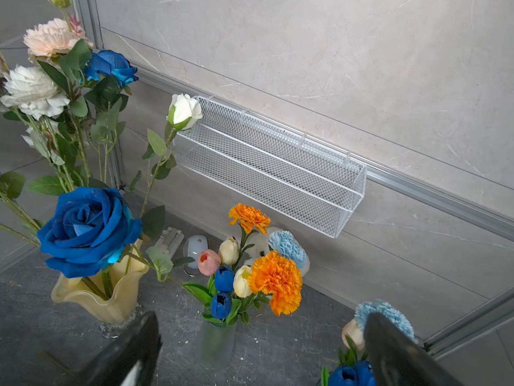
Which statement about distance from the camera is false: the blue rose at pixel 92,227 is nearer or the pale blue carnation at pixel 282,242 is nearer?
the pale blue carnation is nearer
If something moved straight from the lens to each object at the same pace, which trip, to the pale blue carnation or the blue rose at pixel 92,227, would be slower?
the pale blue carnation
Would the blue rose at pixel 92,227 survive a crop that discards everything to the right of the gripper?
yes
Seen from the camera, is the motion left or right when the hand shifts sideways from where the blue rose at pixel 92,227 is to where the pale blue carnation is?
right
